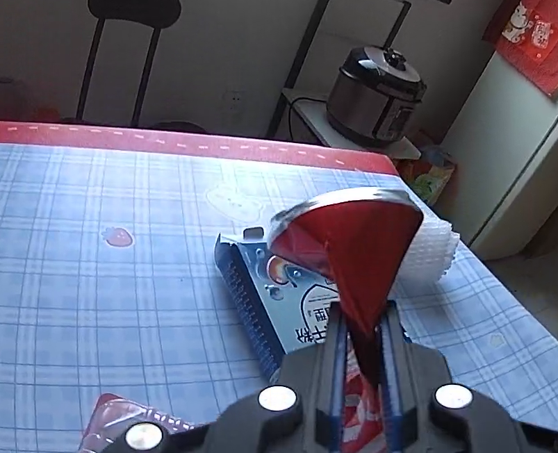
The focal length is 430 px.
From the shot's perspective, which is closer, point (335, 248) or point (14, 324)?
point (335, 248)

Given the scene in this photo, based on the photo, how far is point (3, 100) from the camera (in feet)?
3.326

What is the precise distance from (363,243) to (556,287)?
2.247 meters

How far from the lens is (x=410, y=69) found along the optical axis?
1.252 m

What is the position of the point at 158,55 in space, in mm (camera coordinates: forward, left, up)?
(1220, 391, 518)

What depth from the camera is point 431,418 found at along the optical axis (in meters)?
0.073

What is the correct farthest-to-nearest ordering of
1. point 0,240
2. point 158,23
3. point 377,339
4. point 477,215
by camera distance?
point 477,215 → point 158,23 → point 0,240 → point 377,339

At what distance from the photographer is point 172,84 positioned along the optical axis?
4.333 feet

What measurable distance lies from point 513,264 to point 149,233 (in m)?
1.949

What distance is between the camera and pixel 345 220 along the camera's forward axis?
0.368ft

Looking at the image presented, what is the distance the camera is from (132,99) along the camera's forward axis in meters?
1.289

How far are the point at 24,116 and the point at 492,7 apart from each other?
180.9 cm

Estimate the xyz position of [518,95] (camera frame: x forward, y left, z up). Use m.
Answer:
(1.439, -0.926, 0.522)

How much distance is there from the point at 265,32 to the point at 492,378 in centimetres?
124.9

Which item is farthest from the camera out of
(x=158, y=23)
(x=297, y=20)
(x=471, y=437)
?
(x=297, y=20)

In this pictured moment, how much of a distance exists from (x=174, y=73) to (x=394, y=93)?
0.696 m

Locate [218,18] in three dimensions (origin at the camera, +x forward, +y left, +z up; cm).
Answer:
(120.4, 20.8, 63.2)

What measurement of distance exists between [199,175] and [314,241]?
389mm

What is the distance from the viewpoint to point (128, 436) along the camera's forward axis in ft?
0.235

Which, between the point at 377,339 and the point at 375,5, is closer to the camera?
the point at 377,339

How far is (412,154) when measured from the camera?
1.413m

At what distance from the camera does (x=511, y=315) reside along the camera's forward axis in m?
0.420
